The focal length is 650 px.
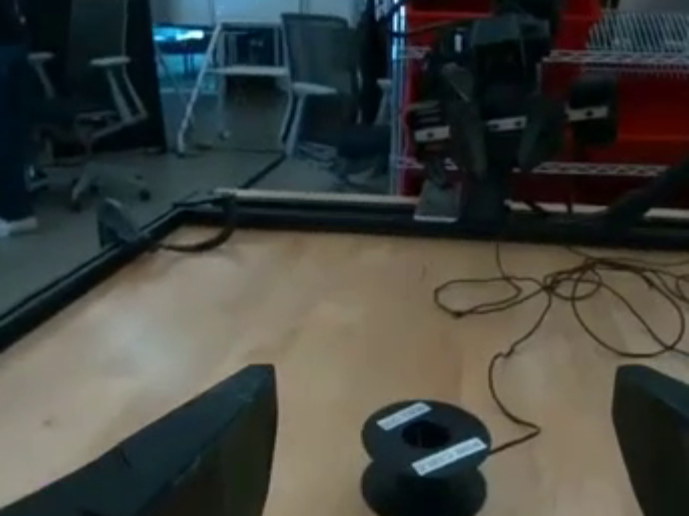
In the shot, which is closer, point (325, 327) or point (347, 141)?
point (325, 327)

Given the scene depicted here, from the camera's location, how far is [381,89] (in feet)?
11.677

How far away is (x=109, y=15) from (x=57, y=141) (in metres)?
0.786

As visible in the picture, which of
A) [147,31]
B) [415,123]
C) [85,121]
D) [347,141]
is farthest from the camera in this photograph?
[147,31]

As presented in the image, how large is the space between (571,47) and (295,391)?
77.90 inches

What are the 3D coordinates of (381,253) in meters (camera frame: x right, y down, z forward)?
(0.042, -0.005, 0.710)

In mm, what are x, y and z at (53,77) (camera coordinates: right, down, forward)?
(-1572, -980, 3685)

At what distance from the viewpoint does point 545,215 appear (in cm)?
75.1

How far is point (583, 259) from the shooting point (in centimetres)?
67.9

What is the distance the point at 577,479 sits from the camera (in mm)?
350

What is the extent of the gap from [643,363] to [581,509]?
18.3cm

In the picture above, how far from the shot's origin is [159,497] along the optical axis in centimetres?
6.5

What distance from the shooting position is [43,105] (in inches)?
138.14

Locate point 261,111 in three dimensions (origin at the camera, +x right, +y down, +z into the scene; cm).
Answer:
(-62.7, -112.9, 511.6)

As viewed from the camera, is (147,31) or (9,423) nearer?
(9,423)

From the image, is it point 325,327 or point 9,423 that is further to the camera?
point 325,327

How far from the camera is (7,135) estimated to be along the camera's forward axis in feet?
10.318

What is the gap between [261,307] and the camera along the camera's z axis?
1.904ft

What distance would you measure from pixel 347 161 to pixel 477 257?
2.716 meters

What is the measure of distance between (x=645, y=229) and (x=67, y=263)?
9.210 feet

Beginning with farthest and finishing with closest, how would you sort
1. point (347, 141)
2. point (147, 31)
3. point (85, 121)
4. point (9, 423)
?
point (147, 31) → point (85, 121) → point (347, 141) → point (9, 423)

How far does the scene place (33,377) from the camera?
0.470 metres
